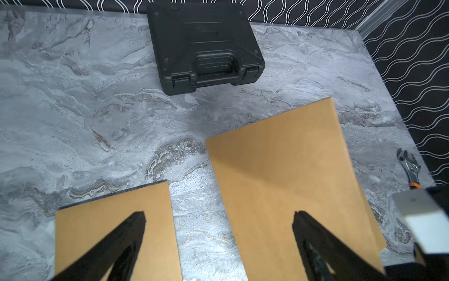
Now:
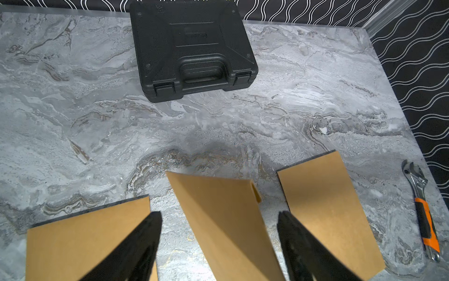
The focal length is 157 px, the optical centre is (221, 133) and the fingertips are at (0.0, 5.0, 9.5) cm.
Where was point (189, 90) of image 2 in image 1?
[202, 83]
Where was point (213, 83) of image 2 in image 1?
[224, 77]
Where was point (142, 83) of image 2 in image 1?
[161, 76]
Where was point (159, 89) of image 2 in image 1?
[176, 81]
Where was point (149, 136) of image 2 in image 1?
[165, 126]
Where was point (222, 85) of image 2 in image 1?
[232, 78]
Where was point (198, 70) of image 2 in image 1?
[210, 65]
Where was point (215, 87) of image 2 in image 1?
[225, 81]
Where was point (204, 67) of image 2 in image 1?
[216, 62]
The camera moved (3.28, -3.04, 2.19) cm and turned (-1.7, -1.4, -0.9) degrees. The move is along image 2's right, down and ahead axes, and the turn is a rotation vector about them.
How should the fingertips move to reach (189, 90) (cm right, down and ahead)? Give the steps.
Match in image 1: (202, 83)
Lens distortion: small
With the camera's turn undone = (202, 83) rotated by (1.7, 1.4, 0.9) degrees = (207, 78)
Parallax in x = 207 - 189 = 18 px
Pixels from centre = 207 - 221 = -14 px
Depth = (focal length * move right - pixels from centre * move ahead) / parallax = (157 * 3.28 - (-14) * 2.19) / 18 = (514.96 - (-30.66)) / 18 = 545.62 / 18 = 30.3 cm
Right of the camera: about -6.2 cm
Down from the camera: about -7.6 cm
Offset = (right, down, depth) - fingertips = (-6.2, -7.6, 30.3) - (0.0, 5.0, 9.5) = (-6.2, -12.6, 20.8) cm
Would closing now pinch that exact spot? no
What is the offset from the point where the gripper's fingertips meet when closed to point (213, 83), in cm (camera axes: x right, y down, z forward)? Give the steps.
Match in image 1: (224, 77)
Lens distortion: small
With the camera's turn undone = (224, 77) rotated by (1.7, 1.4, 0.9) degrees = (229, 72)
Parallax in x = 229 - 213 = 16 px
Pixels from centre = 229 - 221 = 8 px
Depth = (focal length * move right - pixels from centre * move ahead) / parallax = (157 * 3.28 - 8 * 2.19) / 16 = (514.96 - 17.52) / 16 = 497.44 / 16 = 31.1 cm
Right of the camera: about -1.5 cm
Down from the camera: about -9.2 cm
Offset = (right, down, depth) - fingertips = (-1.5, -9.2, 31.1) - (0.0, 5.0, 9.5) = (-1.5, -14.2, 21.6) cm
Would closing now pinch that exact spot? no
